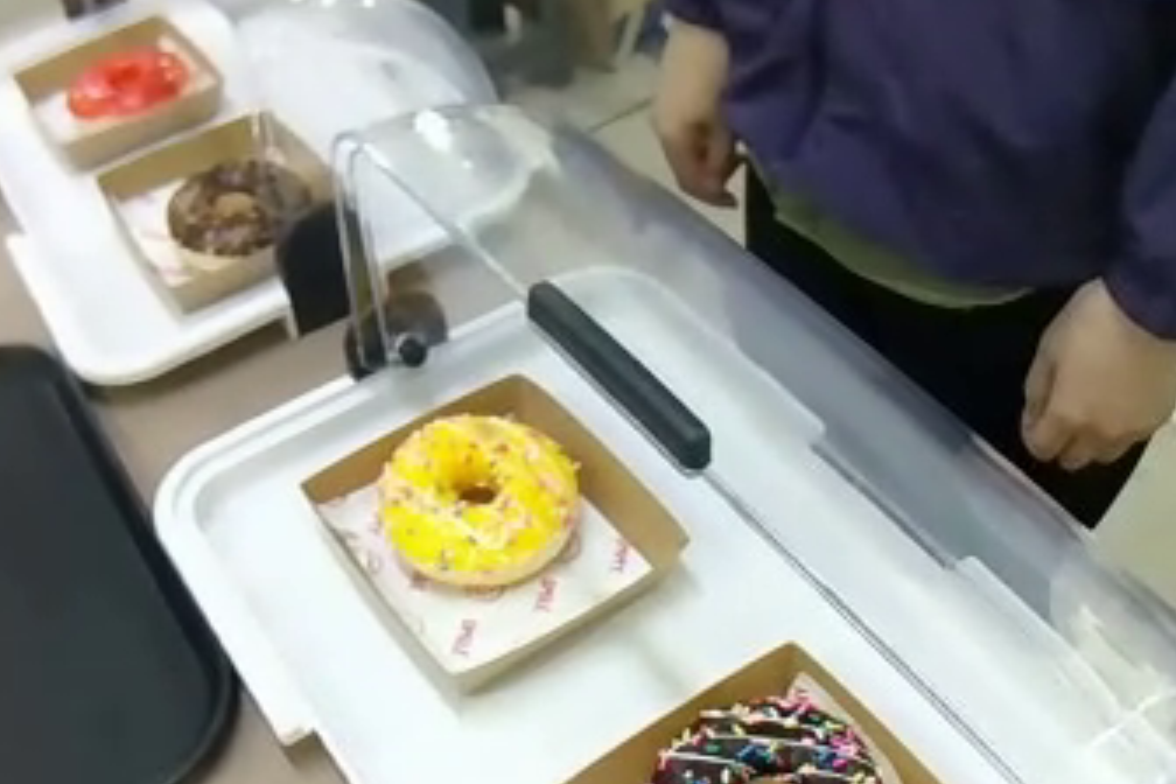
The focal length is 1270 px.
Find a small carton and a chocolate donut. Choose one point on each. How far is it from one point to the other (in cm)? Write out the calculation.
Small carton: pixel (477, 631), depth ≈ 56.1 cm
Chocolate donut: pixel (229, 211), depth ≈ 75.9 cm
Offset across the image ≈ 29.4 cm
Depth offset = 75.9 - 56.1 = 19.8 cm
Total distance = sqrt(offset across the image^2 + depth offset^2) = sqrt(29.4^2 + 19.8^2) = 35.4 cm
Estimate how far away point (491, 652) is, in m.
0.555
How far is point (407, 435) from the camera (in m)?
0.618
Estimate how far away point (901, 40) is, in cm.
62.3
